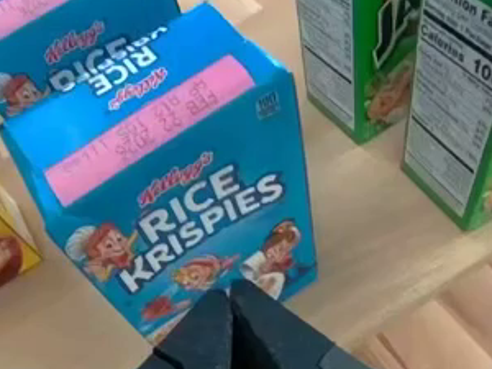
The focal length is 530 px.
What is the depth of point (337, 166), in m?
0.253
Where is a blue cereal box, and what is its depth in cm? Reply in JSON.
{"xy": [161, 159], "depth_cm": 12.9}
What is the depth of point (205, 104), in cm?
12.6
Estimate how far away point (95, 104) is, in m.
0.134
